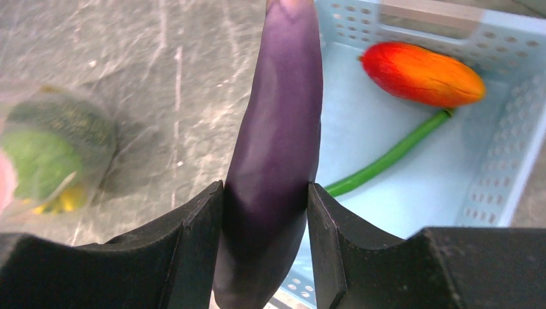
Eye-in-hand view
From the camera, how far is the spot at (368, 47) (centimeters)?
About 31.5 cm
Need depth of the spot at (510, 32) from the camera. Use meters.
About 0.210 m
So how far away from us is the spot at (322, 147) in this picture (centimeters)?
About 32.5 cm
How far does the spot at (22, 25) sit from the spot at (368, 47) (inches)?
About 26.4 in
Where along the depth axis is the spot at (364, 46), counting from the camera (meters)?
About 0.317 m
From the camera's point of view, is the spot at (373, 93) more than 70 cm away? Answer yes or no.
No
